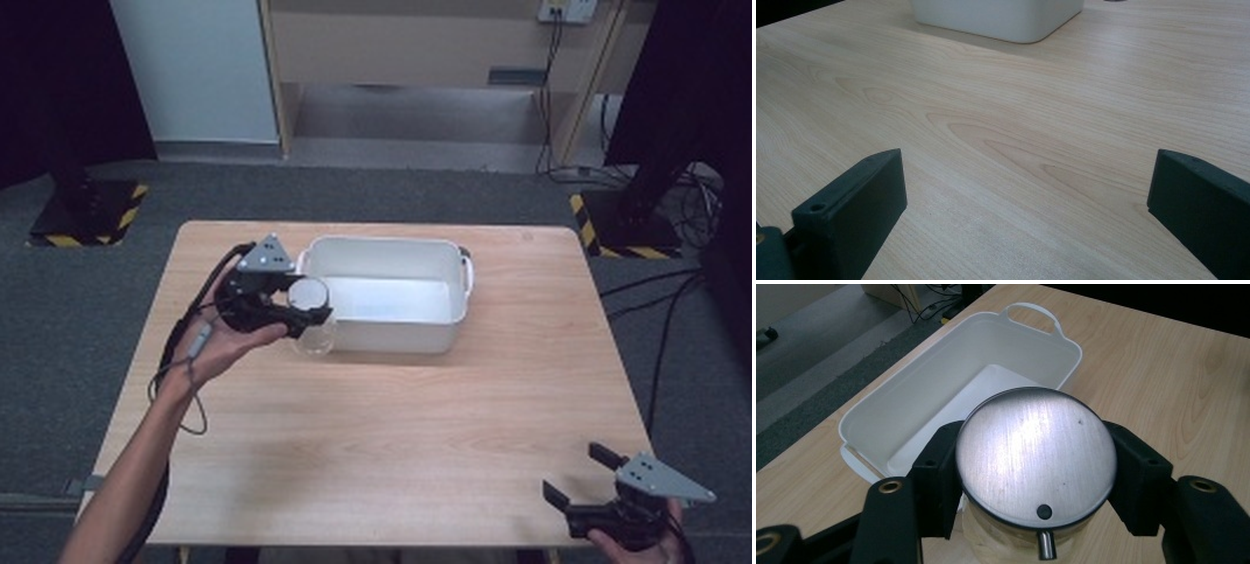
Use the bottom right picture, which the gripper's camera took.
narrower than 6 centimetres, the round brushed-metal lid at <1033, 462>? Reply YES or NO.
YES.
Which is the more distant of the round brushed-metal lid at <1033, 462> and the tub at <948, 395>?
The tub.
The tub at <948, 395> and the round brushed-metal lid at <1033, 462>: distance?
33.5 centimetres.
